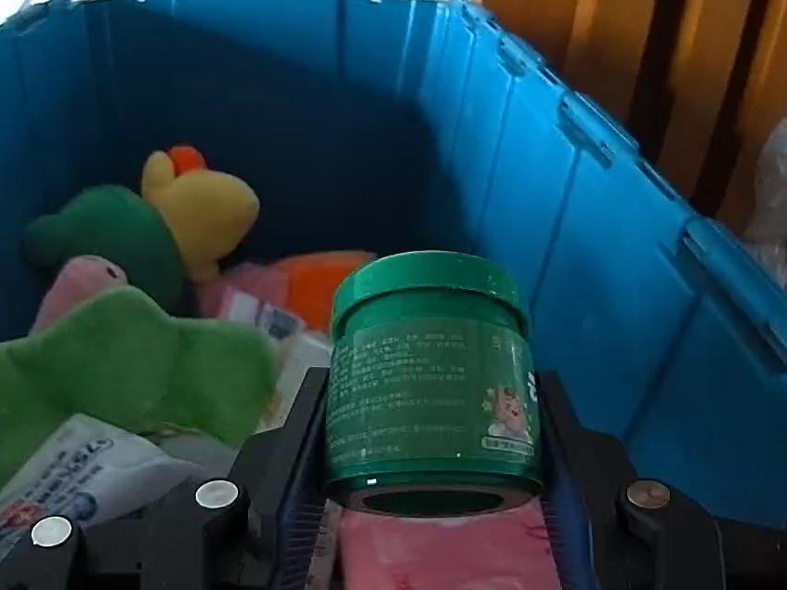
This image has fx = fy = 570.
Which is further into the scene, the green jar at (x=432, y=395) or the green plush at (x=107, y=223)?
The green plush
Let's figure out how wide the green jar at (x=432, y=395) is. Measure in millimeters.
37 mm
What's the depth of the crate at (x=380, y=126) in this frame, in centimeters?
57 cm
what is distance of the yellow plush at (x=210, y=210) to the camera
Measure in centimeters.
44 cm
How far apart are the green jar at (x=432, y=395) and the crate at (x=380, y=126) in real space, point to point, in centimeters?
50 cm
